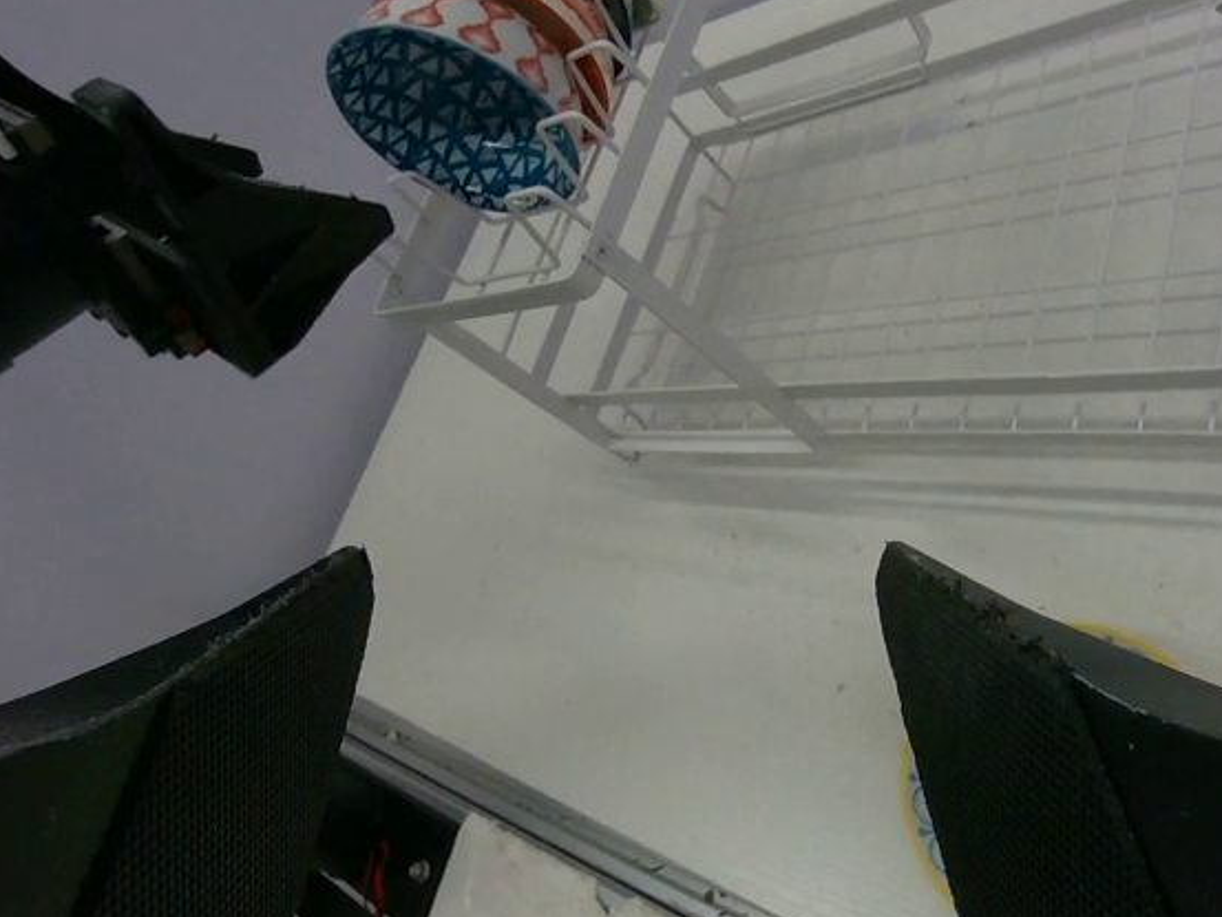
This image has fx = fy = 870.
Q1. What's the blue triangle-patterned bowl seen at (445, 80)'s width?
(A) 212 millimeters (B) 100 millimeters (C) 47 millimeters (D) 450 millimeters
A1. (B)

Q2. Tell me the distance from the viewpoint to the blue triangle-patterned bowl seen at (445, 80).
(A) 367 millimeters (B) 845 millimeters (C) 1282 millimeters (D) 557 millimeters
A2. (A)

